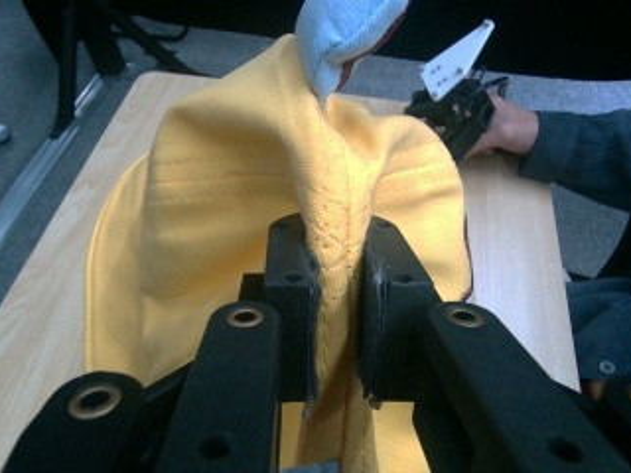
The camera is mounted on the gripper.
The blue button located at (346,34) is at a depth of 3.6 inches.
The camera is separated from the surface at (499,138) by 20.4 inches.
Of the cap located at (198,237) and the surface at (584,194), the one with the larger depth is the surface at (584,194).
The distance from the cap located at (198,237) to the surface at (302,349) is 3.1 inches.
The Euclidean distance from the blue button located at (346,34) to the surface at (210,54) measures 70.0 inches.
